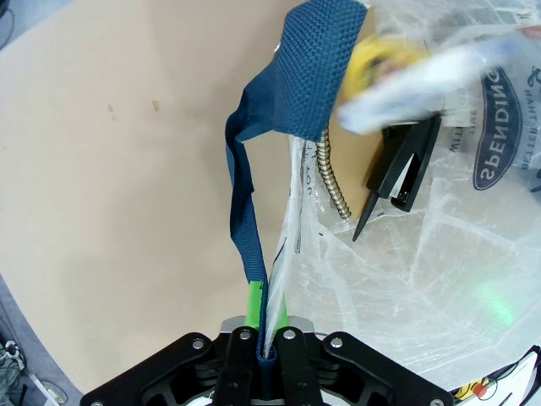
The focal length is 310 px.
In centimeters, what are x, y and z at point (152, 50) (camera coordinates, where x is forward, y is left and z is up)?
(30.9, 13.8, 18.4)

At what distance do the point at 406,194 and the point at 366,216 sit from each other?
5.2cm

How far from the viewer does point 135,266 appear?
37.2 cm

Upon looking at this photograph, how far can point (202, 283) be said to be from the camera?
384 mm

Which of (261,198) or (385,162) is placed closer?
(385,162)

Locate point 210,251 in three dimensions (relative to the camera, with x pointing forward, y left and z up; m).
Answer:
(0.374, 0.075, -0.055)

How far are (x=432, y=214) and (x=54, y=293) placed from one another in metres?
0.53

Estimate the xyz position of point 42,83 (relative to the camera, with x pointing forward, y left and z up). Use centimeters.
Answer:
(30.1, 30.0, 16.3)

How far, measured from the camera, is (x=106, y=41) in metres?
0.30

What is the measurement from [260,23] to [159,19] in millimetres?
122

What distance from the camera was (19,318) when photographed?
1348 millimetres

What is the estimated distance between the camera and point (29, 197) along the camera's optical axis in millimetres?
335

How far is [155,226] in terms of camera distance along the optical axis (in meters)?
0.36

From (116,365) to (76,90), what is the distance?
0.42 m

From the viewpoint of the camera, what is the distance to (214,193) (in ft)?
1.17

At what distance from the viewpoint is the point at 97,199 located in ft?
1.14

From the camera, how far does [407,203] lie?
316mm

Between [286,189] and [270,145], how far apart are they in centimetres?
5.4

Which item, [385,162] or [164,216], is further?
[164,216]

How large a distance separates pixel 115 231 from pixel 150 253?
0.176 feet
